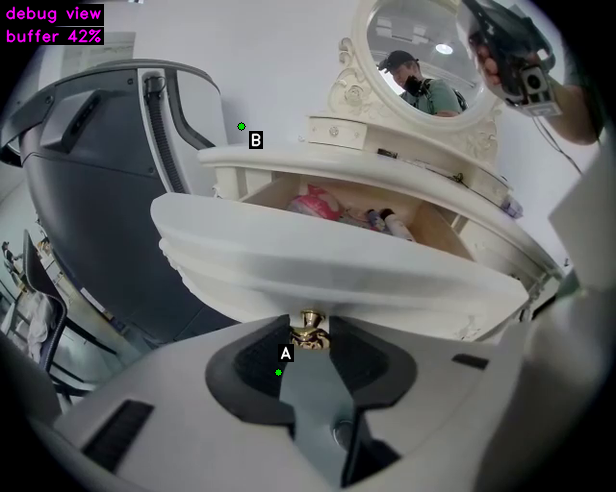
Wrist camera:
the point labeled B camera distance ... 54.0cm
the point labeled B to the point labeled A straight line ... 85.3cm
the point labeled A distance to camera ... 6.2cm
